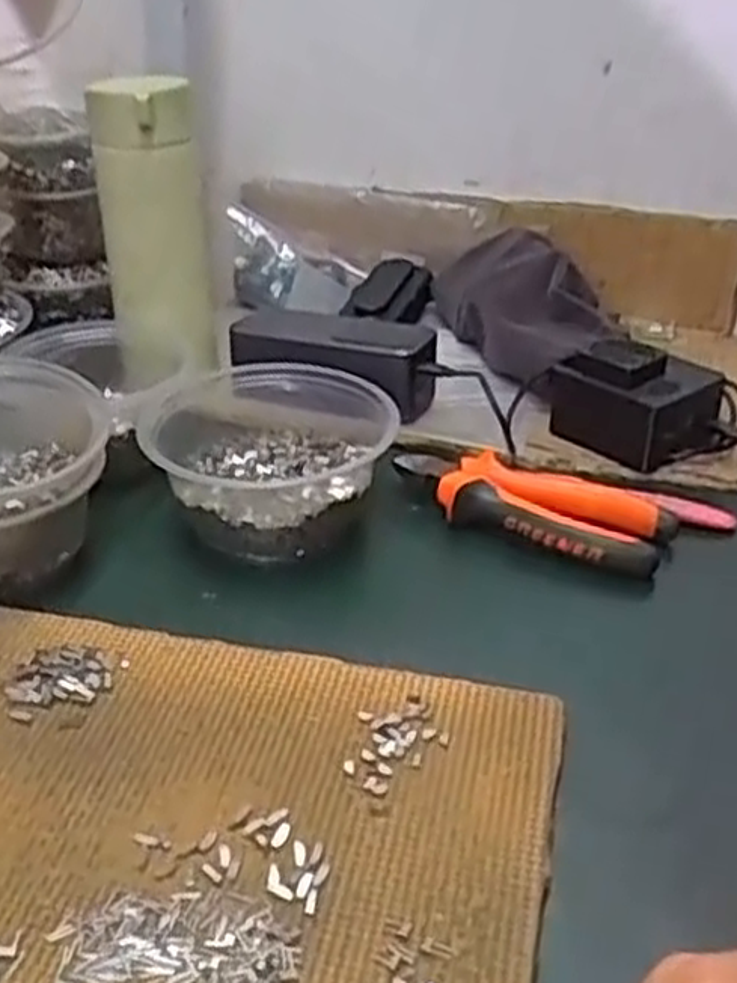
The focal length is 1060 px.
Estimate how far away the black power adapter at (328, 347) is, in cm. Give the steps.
Edge pixels: (229, 351), (435, 376)
Real span ≈ 13.4 cm
Apparent span = √((435 - 229)² + (376 - 351)²) = 208 px
Distance from the camera = focal length · real span / apparent span = 1060 · 13.4 / 208 = 68.3 cm
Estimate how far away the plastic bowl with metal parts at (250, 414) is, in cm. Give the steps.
Edge pixels: (137, 432), (398, 432)
Real span ≈ 15.1 cm
Apparent span = 398 - 137 = 261 px
Distance from the camera = focal length · real span / apparent span = 1060 · 15.1 / 261 = 61.3 cm
